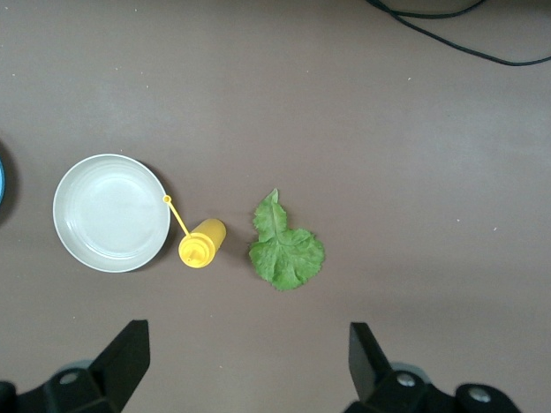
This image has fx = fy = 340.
How far does the camera sit from the surface at 16,48, in inches? A rough figure will do. Just the number.
22

depth of the surface at 483,144
[inches] A rough figure will do. Just the number.
22

what is distance of the surface at 523,17 to the camera
[inches] A rough figure will do. Just the number.
21

Please report the distance between the lens and the surface at 208,386. [inches] A rough figure will do. Just the number.
24

What's the depth of the surface at 42,278 in this frame, in inches? A rough figure will do. Just the number.
23

what is distance of the surface at 83,289 to the camera
[inches] A rough figure will do. Just the number.
23

